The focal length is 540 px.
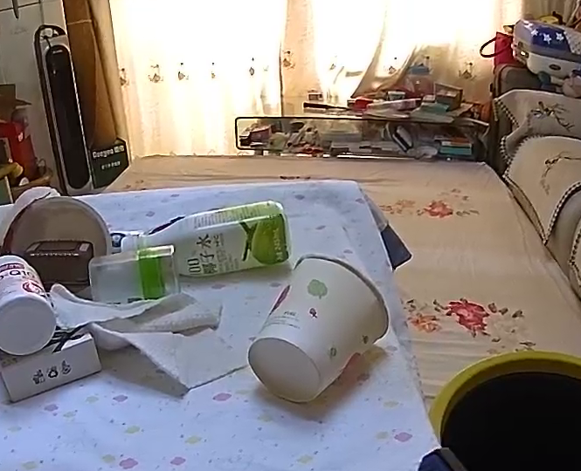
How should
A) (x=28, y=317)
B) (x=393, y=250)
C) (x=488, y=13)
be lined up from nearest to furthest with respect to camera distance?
(x=28, y=317) → (x=393, y=250) → (x=488, y=13)

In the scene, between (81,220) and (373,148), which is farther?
(373,148)

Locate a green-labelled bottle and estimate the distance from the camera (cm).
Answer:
(229,242), 47.2 cm

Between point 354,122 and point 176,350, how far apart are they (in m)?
2.460

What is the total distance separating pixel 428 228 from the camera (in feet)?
6.063

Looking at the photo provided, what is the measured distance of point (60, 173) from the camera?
257.5 cm

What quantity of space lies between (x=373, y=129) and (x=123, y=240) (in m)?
2.341

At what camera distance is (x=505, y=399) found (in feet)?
1.453

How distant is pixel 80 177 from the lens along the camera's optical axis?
262.2 centimetres

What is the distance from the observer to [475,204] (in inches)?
81.38

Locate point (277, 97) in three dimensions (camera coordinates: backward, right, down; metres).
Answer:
(-2.954, -0.056, -0.776)

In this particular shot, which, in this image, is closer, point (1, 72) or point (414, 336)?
point (414, 336)

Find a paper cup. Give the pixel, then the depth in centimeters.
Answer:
(316,330), 32.8 centimeters

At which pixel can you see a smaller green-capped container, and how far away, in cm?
(134,273), 41.3 cm

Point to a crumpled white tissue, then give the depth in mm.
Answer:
[168,334], 383 mm

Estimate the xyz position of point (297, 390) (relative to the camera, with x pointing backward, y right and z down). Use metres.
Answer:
(-0.329, 0.006, 0.097)

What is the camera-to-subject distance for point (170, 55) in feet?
9.463

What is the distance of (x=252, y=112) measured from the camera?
298.3cm

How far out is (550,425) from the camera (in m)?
0.444

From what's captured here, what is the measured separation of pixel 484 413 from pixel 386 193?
5.818ft

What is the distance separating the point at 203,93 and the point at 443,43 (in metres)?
1.367
